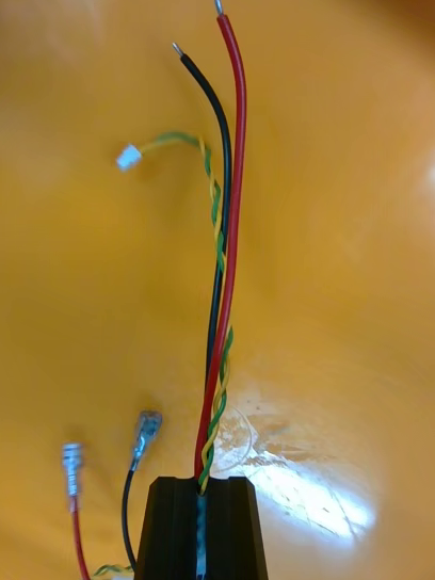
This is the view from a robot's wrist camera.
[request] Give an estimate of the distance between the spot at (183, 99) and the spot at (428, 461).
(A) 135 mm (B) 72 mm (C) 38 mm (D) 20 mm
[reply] A
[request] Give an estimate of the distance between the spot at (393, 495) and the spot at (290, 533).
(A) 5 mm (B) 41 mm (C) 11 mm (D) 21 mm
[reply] B
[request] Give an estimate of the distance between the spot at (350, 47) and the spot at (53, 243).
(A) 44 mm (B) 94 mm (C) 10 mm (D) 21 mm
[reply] B
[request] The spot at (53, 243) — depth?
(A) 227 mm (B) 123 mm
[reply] B
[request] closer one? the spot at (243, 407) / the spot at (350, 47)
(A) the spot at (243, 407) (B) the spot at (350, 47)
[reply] B
